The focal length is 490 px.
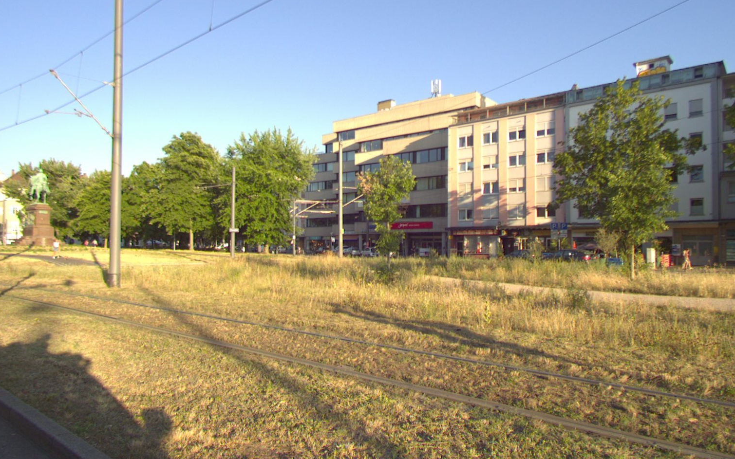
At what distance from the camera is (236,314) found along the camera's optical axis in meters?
10.6

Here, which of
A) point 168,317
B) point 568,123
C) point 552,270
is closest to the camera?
point 168,317

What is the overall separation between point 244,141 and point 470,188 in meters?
29.5

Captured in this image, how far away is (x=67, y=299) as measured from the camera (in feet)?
44.9

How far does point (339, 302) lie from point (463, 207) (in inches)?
1927

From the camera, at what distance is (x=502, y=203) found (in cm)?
5694

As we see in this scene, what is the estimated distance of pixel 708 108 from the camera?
44.6 metres

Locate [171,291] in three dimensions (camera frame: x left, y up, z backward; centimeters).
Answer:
(660, -202, -1616)

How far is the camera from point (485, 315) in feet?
34.3

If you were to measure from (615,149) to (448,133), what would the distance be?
2433cm

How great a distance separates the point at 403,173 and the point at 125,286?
1105 cm

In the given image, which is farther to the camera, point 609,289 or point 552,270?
point 552,270

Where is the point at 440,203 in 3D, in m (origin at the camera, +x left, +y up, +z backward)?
(-10.20, 3.63, -68.78)

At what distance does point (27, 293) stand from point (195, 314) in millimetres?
8922

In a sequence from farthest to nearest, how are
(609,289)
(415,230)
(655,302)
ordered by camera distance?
(415,230), (609,289), (655,302)

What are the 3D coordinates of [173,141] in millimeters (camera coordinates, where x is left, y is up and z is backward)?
(26968, 11891, -66628)

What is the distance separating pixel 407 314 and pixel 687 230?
44754 mm

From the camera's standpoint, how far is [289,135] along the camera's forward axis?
63.4 m

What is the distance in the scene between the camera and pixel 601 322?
341 inches

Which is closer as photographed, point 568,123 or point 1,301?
point 1,301

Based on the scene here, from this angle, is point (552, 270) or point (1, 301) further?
point (552, 270)

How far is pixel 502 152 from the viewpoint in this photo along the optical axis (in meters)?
57.1

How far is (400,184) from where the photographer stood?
17397mm
